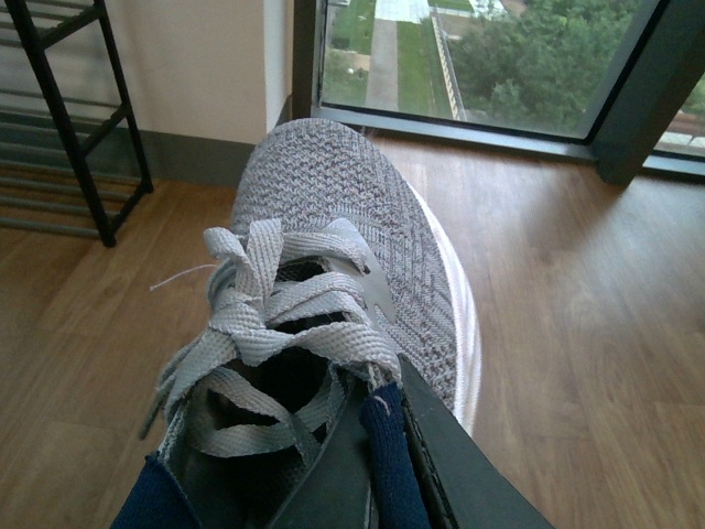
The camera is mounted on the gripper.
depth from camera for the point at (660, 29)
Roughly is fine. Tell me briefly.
Estimated at 1.06 m.
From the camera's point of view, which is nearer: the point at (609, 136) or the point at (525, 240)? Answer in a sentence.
That's the point at (525, 240).
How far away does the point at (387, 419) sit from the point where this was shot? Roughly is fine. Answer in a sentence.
The camera is 0.07 m from the point at (387, 419).
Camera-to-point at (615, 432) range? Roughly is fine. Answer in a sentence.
The depth is 0.67 m.
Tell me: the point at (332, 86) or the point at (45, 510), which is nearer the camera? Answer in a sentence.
It looks like the point at (45, 510) is nearer.
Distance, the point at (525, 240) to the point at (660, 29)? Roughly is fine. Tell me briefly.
Estimated: 0.64 m.
